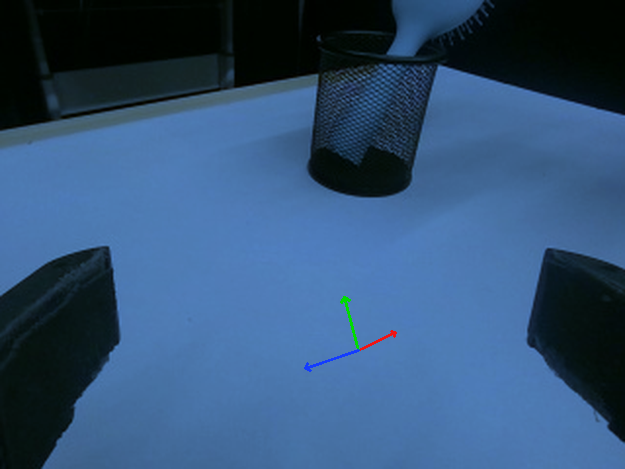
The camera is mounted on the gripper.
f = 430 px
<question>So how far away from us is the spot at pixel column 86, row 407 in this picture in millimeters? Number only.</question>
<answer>159</answer>
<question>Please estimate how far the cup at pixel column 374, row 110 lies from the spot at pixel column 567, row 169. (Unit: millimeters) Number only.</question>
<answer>225</answer>
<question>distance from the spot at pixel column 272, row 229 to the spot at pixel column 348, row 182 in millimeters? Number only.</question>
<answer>76</answer>
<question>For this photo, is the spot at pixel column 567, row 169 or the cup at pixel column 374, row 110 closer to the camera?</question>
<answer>cup at pixel column 374, row 110</answer>
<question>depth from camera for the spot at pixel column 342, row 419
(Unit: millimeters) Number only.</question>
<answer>171</answer>
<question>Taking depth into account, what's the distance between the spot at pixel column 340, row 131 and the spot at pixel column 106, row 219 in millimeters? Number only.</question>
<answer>167</answer>
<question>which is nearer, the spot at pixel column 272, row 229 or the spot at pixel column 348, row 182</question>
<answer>spot at pixel column 272, row 229</answer>
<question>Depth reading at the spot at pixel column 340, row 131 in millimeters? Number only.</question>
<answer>298</answer>
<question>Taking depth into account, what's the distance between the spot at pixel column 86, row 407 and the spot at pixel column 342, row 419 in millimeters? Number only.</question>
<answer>101</answer>
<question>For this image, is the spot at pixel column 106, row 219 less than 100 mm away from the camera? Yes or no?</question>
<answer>no</answer>
